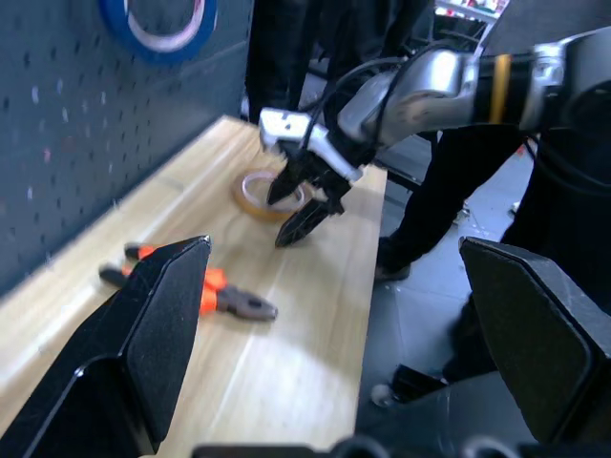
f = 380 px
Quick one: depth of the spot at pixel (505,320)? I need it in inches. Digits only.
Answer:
3.3
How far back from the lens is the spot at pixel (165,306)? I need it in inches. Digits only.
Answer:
3.0
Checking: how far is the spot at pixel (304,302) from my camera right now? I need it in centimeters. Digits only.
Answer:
36.1
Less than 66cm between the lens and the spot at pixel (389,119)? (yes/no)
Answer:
Yes
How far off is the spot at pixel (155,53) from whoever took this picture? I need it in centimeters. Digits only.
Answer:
33.9
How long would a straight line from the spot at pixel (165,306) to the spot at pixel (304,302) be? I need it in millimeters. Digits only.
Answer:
292
